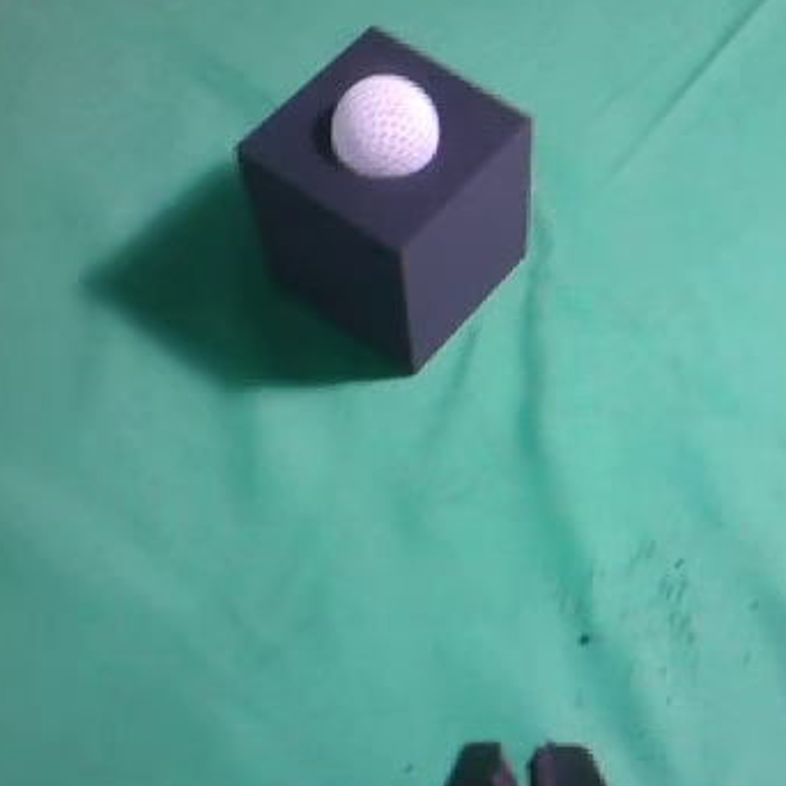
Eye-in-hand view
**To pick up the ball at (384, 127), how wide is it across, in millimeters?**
About 38 mm across.

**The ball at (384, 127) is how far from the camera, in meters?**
The camera is 0.410 m from the ball at (384, 127).

